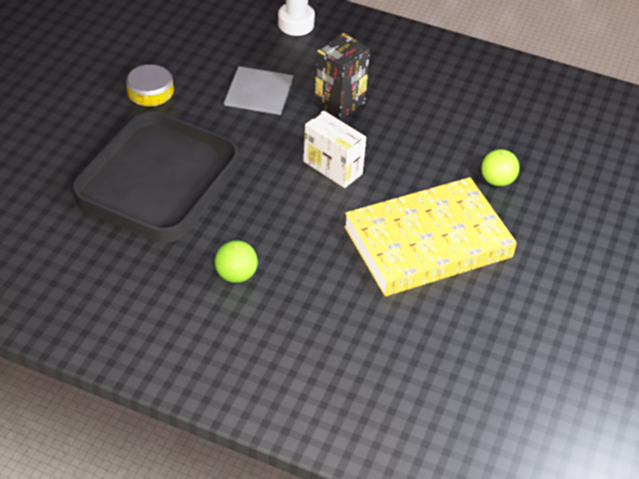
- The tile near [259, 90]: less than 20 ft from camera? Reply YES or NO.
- YES.
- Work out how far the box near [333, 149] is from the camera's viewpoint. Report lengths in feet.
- Approximately 6.2 ft.
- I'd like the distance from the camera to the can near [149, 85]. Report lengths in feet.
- I'd estimate 6.7 ft.
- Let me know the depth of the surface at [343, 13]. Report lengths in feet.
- About 7.4 ft.
